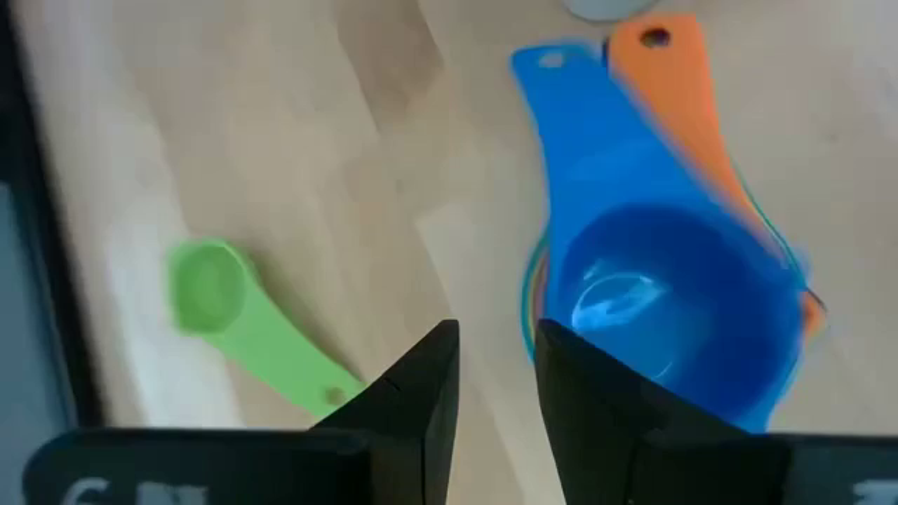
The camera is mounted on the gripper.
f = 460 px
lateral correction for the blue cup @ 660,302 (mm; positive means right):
58
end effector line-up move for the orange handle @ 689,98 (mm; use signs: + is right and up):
64, 54
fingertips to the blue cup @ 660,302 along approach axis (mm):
38
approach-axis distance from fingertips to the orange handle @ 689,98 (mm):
54
